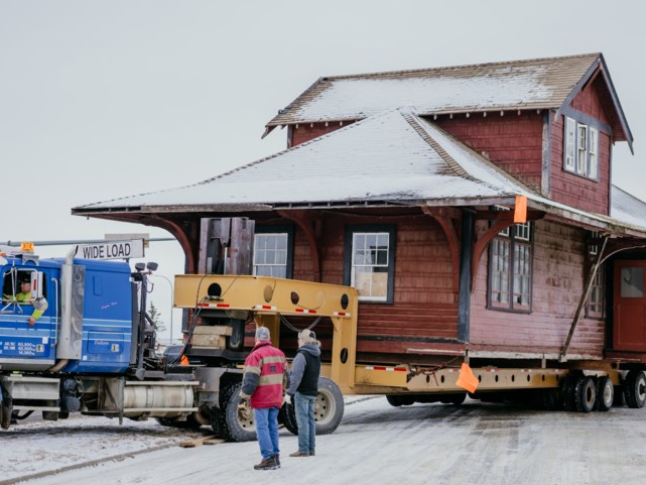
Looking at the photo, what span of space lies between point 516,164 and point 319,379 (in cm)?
1040

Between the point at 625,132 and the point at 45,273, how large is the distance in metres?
19.0

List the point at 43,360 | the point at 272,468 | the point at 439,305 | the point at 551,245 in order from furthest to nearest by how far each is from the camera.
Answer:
the point at 551,245 → the point at 439,305 → the point at 43,360 → the point at 272,468

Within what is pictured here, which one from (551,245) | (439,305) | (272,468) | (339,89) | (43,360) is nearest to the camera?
(272,468)

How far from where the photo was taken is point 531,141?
26.8 m

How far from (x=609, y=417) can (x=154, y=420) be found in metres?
10.5

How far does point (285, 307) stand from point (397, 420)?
4.58 m

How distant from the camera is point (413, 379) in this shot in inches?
815

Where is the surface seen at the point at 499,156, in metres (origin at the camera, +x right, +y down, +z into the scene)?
(4.43, -2.15, 27.21)

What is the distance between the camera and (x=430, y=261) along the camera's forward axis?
2240 centimetres

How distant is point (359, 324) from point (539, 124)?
25.0ft

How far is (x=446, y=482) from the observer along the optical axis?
41.8 ft

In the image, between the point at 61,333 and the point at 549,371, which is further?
the point at 549,371

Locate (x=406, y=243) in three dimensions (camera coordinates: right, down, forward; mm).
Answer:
(1756, 21, 22729)

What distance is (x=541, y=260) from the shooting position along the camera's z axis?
25.7m

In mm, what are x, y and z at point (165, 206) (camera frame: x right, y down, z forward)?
(-3372, -778, 23209)

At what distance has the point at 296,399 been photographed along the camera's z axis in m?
15.5

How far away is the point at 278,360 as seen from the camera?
47.5ft

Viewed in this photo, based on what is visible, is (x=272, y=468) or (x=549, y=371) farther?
(x=549, y=371)

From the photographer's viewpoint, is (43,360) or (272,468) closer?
(272,468)

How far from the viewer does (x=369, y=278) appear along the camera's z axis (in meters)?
23.0

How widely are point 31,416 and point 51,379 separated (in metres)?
6.48

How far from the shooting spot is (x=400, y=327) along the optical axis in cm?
2232
